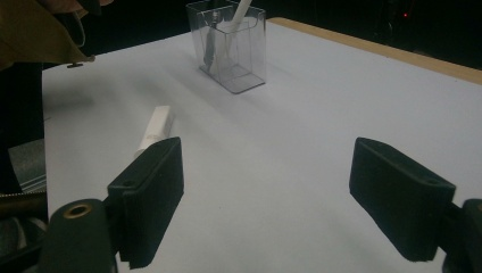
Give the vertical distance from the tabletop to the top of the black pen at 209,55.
Its top is 9.0cm up.

